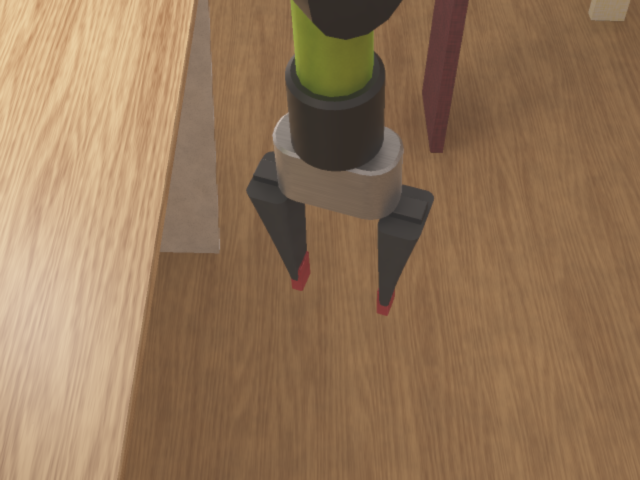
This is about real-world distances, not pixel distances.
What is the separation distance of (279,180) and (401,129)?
70.31 inches

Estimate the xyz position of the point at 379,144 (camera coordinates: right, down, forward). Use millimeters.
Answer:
(33, -52, 531)

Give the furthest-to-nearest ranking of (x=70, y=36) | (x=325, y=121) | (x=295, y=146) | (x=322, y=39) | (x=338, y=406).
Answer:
(x=338, y=406), (x=70, y=36), (x=295, y=146), (x=325, y=121), (x=322, y=39)

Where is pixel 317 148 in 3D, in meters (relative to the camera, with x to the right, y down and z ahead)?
(-0.001, -0.049, 0.516)

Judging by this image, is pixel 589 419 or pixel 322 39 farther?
pixel 589 419

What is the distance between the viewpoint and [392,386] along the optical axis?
5.876ft

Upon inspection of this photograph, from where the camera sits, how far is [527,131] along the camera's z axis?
7.692ft

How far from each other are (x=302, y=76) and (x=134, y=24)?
1.00 m

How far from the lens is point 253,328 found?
1875mm

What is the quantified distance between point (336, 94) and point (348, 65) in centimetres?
2.0

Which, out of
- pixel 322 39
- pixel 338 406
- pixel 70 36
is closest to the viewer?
pixel 322 39

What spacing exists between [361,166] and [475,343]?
138.8cm

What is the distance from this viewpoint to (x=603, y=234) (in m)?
2.10

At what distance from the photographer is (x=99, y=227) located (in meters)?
1.13

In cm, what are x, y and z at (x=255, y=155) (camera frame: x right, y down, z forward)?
(-14.9, -19.6, 223.9)

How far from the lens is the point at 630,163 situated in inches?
89.57

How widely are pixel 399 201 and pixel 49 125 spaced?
80.0cm

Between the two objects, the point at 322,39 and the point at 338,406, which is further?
the point at 338,406

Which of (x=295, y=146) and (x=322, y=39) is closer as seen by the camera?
(x=322, y=39)

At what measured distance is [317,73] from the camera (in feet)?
1.57

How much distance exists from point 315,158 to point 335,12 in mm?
110

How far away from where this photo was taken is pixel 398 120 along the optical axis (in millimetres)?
2354

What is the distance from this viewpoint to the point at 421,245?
2054 millimetres
